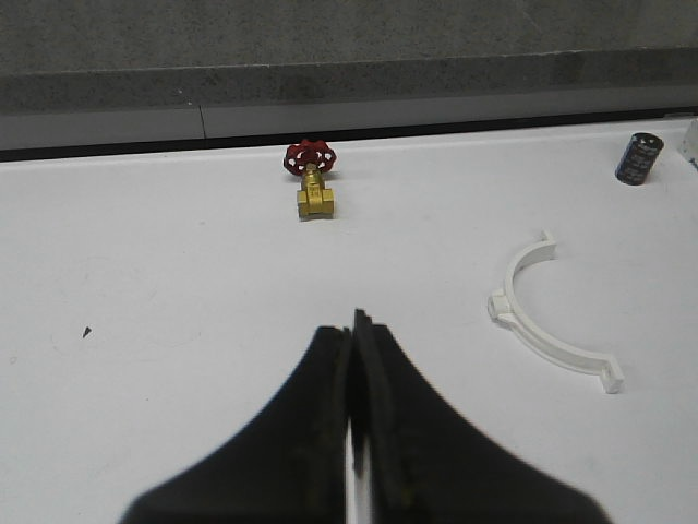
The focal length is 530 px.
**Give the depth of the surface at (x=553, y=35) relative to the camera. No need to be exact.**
0.57 m

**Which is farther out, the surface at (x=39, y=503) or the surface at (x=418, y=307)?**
the surface at (x=418, y=307)

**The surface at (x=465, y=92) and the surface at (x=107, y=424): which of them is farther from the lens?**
the surface at (x=465, y=92)

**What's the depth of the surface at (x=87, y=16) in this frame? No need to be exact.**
0.56 m

